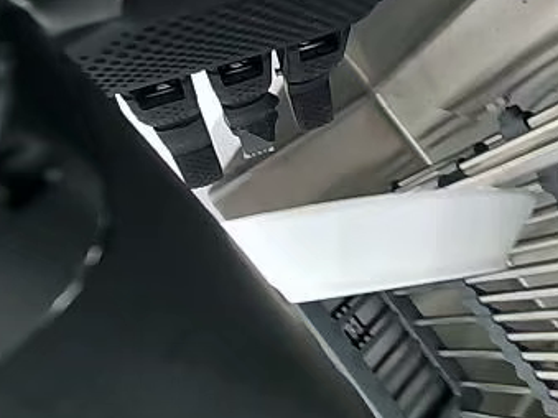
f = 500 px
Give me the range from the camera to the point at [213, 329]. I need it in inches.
2.5 in

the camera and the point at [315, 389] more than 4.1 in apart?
no

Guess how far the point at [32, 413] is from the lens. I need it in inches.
2.1 in

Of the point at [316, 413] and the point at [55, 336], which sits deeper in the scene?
the point at [316, 413]

